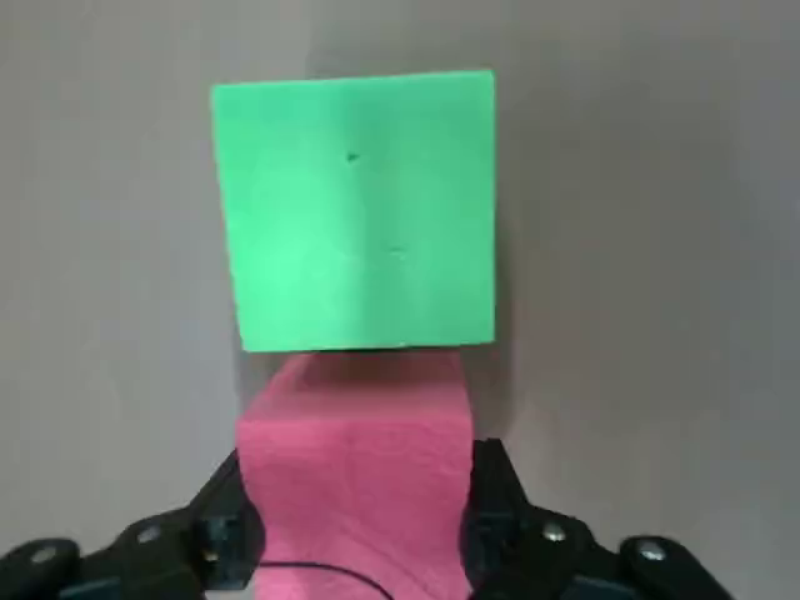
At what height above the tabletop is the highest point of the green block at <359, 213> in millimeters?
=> 56
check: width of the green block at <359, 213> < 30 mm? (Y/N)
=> N.
